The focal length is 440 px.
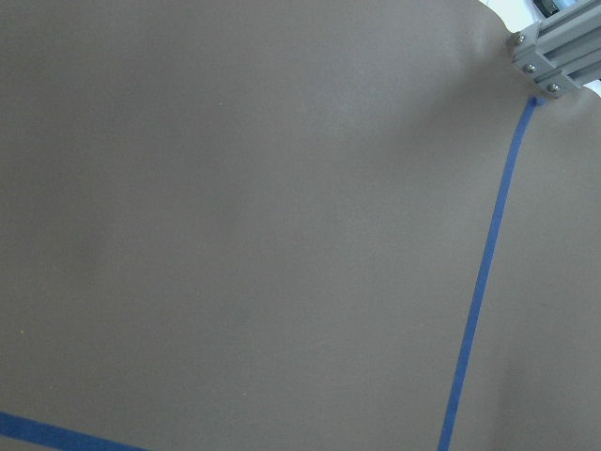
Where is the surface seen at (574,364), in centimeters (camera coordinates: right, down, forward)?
(24.0, 12.0, 38.0)

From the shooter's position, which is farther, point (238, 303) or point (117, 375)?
point (238, 303)

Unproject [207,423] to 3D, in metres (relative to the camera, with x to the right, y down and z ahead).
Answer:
(-0.053, 0.112, 0.249)

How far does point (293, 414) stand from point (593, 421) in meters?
0.292

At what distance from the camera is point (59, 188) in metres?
0.230

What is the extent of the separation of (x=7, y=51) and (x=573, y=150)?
0.447 metres

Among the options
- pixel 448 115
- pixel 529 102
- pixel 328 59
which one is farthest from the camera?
pixel 529 102

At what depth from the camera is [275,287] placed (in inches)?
10.79

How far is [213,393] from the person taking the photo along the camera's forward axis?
0.827ft

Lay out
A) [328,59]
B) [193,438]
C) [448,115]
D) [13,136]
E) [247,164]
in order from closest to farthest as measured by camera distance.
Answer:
[13,136], [193,438], [247,164], [328,59], [448,115]

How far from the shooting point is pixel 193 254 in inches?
10.07

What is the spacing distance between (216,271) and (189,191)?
0.164ft

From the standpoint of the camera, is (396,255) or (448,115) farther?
(448,115)

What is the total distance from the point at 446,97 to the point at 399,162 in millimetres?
75

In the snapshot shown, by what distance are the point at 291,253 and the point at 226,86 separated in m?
0.113

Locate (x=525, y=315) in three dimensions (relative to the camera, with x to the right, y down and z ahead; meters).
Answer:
(0.187, 0.073, 0.361)

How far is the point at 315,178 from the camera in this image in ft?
0.965

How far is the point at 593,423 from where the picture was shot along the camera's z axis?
383mm

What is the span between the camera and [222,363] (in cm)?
25.6

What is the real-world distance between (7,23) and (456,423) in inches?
14.95

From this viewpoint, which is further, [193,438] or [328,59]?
[328,59]

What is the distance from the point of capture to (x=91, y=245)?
23.4 cm

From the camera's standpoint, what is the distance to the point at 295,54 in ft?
0.975
